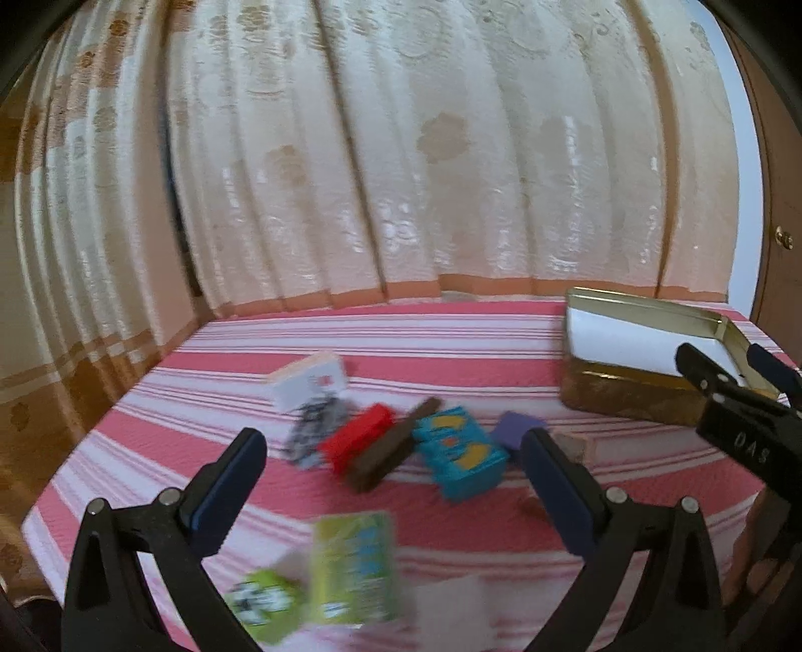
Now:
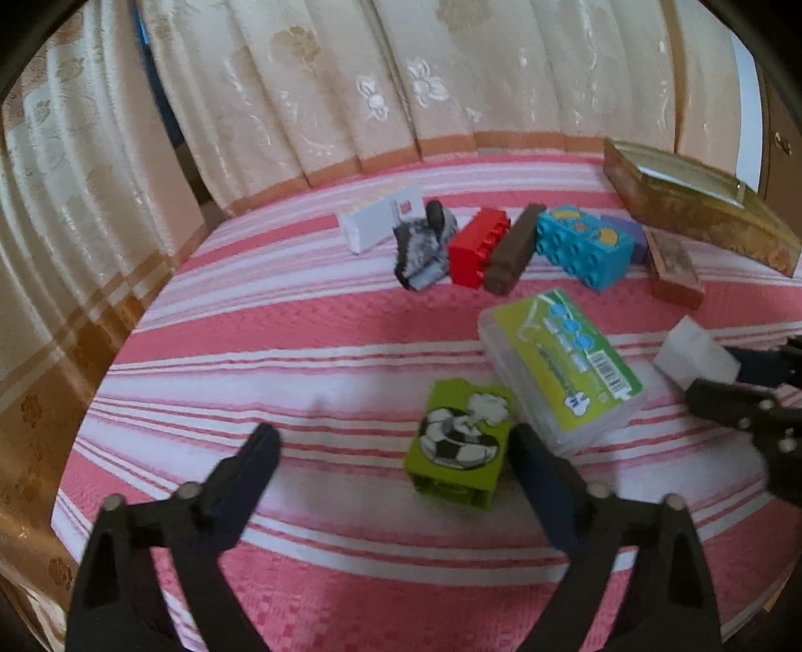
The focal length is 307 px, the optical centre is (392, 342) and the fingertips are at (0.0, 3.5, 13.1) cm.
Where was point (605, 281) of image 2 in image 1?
[460, 497]
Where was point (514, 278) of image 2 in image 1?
[374, 481]
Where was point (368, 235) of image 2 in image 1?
[289, 402]
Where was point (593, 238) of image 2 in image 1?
[452, 459]
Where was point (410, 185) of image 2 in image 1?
[330, 361]
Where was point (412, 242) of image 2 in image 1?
[306, 428]
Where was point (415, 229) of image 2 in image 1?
[313, 415]
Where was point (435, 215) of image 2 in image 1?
[327, 409]
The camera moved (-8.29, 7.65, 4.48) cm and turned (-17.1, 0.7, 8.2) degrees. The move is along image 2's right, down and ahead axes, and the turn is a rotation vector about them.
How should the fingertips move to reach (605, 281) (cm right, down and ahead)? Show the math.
Same point in image 1: (460, 497)
Lens distortion: too large to triangulate
Depth: about 15.8 cm
Right of the camera: about 13.6 cm
Down from the camera: about -3.9 cm
From the fingertips = (right, down, depth) - fingertips = (13.6, -3.9, 15.8) - (0.0, 3.5, 13.1) = (13.6, -7.4, 2.7) cm
Between the fingers? no
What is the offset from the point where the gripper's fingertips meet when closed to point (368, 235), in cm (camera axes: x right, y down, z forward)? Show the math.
Same point in image 1: (289, 402)
Lens distortion: too large to triangulate
Depth: about 24.7 cm
Right of the camera: about -2.0 cm
Down from the camera: about -9.0 cm
From the fingertips = (right, down, depth) - fingertips = (-2.0, -9.0, 24.7) - (0.0, 3.5, 13.1) = (-2.0, -12.5, 11.6) cm
Between the fingers? no
